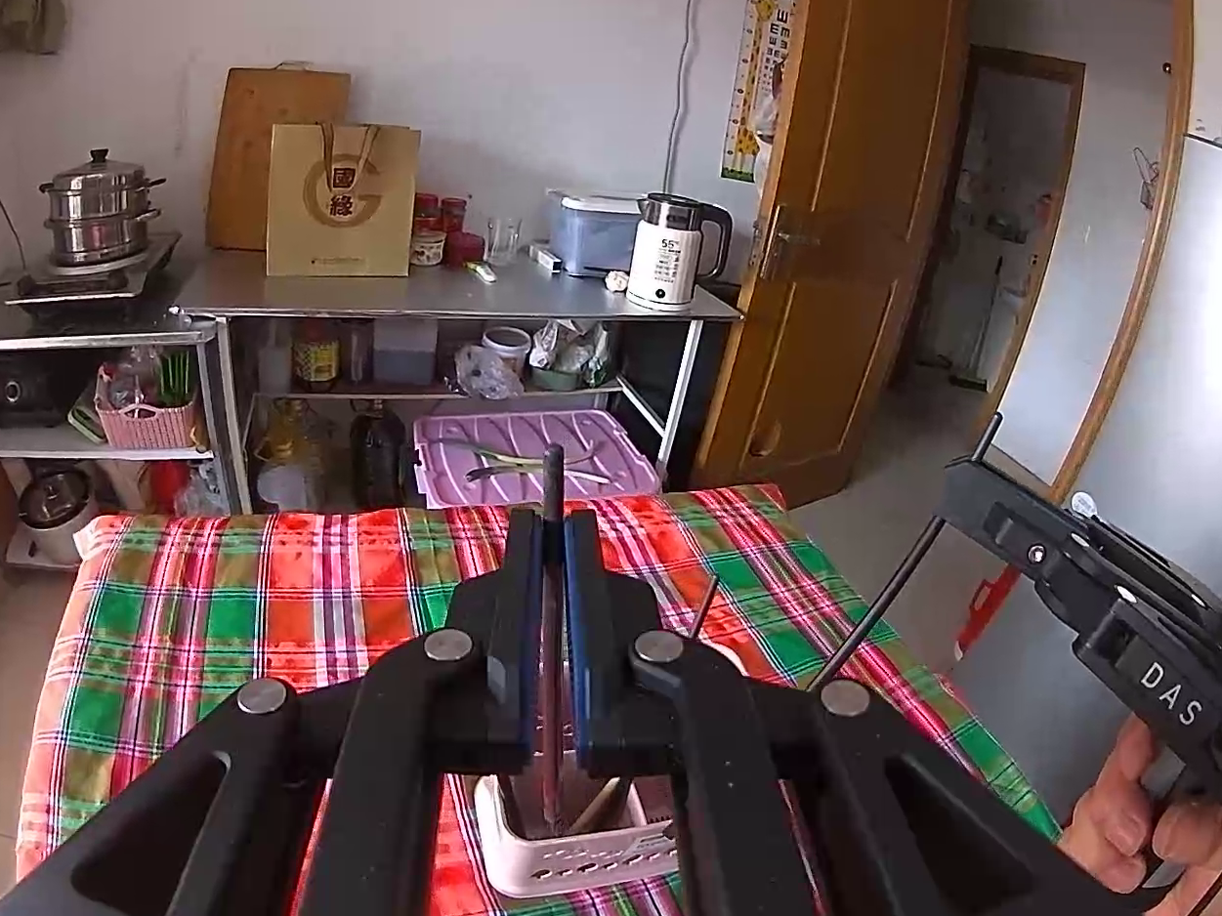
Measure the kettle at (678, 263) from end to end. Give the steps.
Real span ≈ 24.2 cm
Endpoints: (672, 309), (688, 198)
Span in the image = √((688 − 672)² + (309 − 198)²) = 112 px
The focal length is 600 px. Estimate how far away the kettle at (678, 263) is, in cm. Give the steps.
Depth = focal length × real span / span in the image = 600 × 24.2 / 112 = 129.6 cm
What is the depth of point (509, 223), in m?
1.473
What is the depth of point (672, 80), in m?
1.513
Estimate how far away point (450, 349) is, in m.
1.560
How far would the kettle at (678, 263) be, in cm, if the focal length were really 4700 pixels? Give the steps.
Depth = focal length × real span / span in the image = 4700 × 24.2 / 112 = 1015.5 cm
